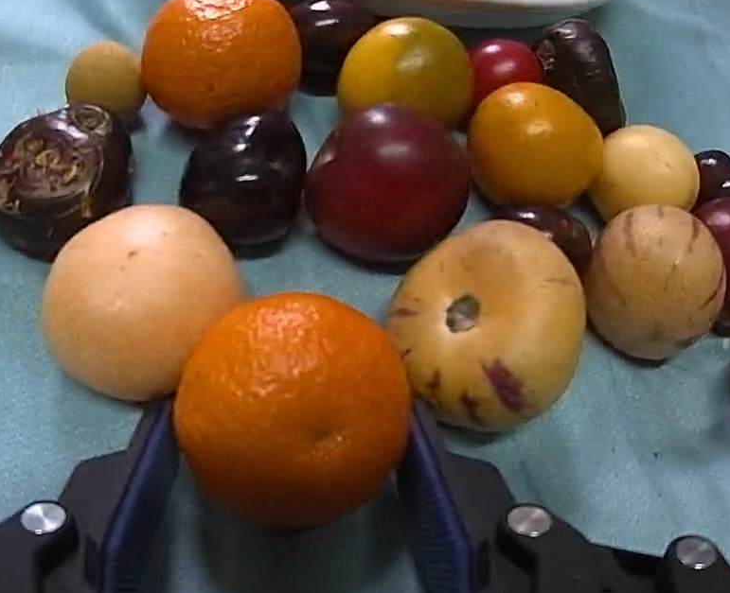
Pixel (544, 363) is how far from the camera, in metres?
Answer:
0.115 m or so.
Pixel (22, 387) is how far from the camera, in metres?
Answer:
0.117 m or so.
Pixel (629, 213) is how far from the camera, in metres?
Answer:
0.143 m or so.
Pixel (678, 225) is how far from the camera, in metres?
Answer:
0.136 m or so.
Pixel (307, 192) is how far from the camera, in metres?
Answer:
0.141 m or so.
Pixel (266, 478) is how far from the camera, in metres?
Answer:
0.093 m or so.
